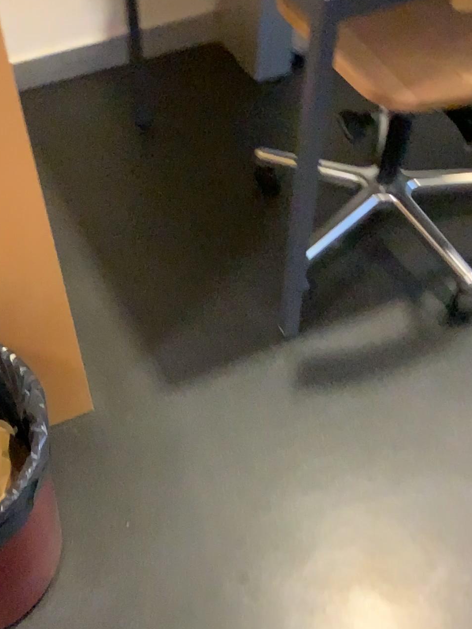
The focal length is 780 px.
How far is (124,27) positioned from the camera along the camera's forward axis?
2061mm

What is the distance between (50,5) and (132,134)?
1.21 ft

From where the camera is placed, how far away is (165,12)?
2.14 meters

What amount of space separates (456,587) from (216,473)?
1.42ft

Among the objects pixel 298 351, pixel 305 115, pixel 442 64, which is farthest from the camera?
pixel 298 351

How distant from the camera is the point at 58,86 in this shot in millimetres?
2079

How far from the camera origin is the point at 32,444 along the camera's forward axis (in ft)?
3.41

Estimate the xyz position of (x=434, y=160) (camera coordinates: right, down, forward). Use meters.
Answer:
(0.46, -0.36, 1.86)

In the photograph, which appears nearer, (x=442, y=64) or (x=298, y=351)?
(x=442, y=64)

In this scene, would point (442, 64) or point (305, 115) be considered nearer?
point (305, 115)

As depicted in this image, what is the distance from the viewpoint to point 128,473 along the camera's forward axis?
4.50 ft

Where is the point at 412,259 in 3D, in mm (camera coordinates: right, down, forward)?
(382, -118, 1721)

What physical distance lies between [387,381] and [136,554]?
0.58m

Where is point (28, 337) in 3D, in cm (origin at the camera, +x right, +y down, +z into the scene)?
(-33, 4, 124)

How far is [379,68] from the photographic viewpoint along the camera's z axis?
53.4 inches

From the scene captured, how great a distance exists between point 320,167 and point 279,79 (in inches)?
18.8

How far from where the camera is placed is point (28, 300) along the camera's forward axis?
119 cm

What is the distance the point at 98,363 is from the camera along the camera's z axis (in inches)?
60.0

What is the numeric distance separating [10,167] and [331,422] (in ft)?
2.46

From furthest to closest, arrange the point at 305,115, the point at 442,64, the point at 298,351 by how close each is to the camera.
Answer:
the point at 298,351 > the point at 442,64 > the point at 305,115

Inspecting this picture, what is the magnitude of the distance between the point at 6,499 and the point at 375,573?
61 centimetres

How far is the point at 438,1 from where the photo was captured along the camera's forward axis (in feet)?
4.80
